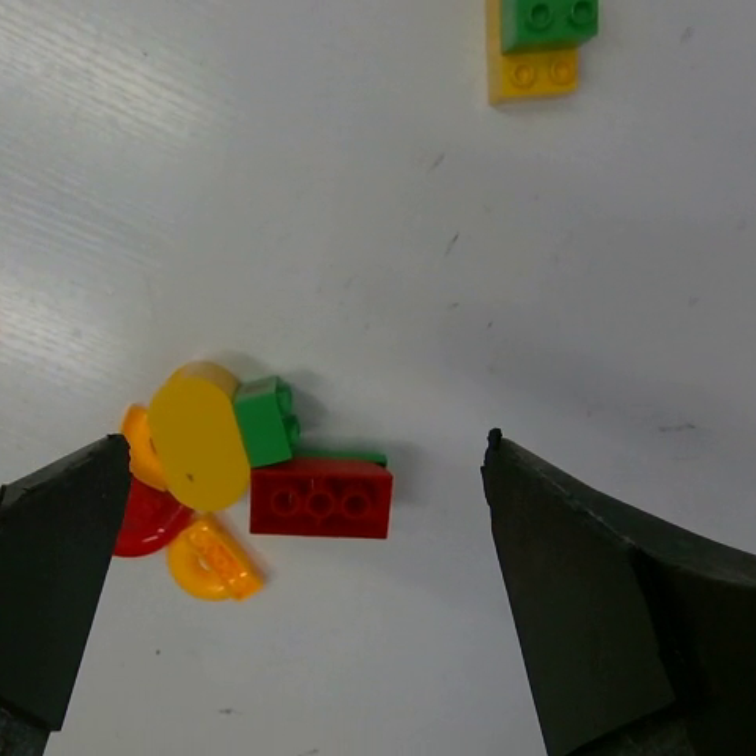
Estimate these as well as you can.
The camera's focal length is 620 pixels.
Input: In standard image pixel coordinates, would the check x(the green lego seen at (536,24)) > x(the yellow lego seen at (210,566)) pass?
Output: Yes.
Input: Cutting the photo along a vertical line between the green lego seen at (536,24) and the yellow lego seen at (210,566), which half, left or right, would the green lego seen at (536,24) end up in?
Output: Right.
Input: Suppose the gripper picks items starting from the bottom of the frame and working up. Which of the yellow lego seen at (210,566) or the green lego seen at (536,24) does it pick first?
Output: The yellow lego.
